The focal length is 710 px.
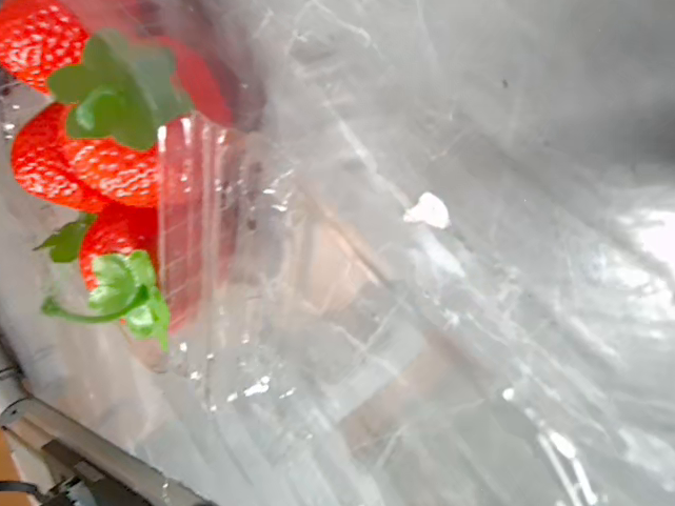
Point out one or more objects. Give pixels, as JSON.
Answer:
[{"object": "open clear container", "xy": [205, 180]}]

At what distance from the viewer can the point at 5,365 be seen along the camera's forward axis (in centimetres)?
57.9

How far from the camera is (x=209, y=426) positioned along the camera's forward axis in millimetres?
304

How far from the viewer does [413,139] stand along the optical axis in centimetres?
14.2

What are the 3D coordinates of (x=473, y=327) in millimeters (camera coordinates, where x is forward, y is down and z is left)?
(151, 14, -29)

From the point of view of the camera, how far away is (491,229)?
0.14 meters

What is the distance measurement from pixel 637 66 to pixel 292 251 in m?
0.12

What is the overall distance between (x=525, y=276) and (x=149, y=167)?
0.312 ft

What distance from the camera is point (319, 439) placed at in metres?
0.23

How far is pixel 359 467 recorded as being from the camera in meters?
0.21

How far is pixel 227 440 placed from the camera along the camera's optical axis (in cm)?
29.3

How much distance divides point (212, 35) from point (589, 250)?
11.7cm

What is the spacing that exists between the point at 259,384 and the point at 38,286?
0.811 feet

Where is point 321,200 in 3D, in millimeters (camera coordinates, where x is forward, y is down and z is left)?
(178, -13, 3)

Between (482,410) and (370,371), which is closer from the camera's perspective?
(482,410)

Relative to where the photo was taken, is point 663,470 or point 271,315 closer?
point 663,470

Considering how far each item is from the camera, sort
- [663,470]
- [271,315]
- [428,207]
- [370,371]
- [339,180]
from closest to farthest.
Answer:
[663,470] → [428,207] → [339,180] → [370,371] → [271,315]

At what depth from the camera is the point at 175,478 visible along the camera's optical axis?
0.37 m
